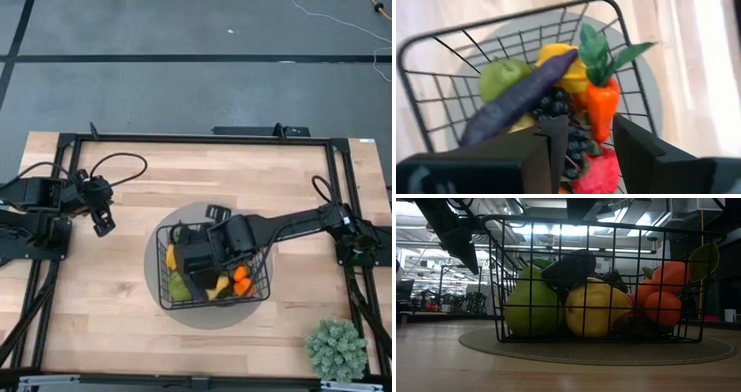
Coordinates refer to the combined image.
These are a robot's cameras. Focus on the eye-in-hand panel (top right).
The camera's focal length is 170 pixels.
Q1. How far do I shift left or right to line up with the purple eggplant at (515, 102)?
A1. 6.9 cm to the left

Q2. What forward distance along the gripper's pointing direction separates the fingertips from the purple eggplant at (515, 102)?
A2. about 8.4 cm

